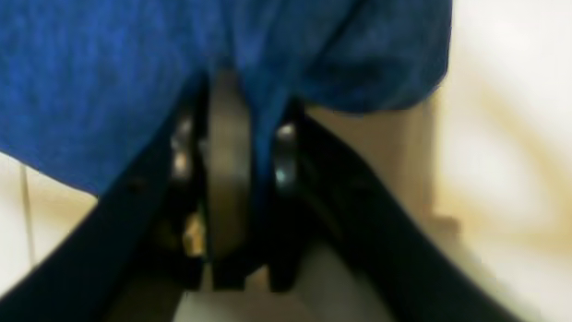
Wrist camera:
(1) Camera-to-pixel (478, 161) range, in m? Roughly is fine. Return JSON.
Solution: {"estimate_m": 0.14}
(2) From the camera, how far is pixel (169, 80), in m? Roughly is fine. Return JSON.
Solution: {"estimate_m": 0.12}
(3) If you measured straight from pixel (434, 214) to pixel (375, 320) with a ruler, what would you get, in m? Roughly is fine. Return JSON.
Solution: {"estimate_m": 0.08}
(4) the depth at pixel (172, 29), in m? Roughly is fine. Return JSON.
Solution: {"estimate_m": 0.12}
(5) Which is nearest the camera out of pixel (374, 40) and pixel (375, 320)? Return JSON.
Solution: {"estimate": "pixel (375, 320)"}
(6) depth from camera for pixel (434, 214)
In m, please. Roughly is fine. Return JSON.
Solution: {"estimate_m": 0.14}
(7) Give the depth of pixel (90, 53) relative to the camera. In m, please. Roughly is fine. Return JSON.
Solution: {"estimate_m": 0.12}
(8) Calculate the distance from pixel (374, 40) to pixel (169, 80). In m, please. Roughly is fine. Return JSON.
Solution: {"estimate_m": 0.05}
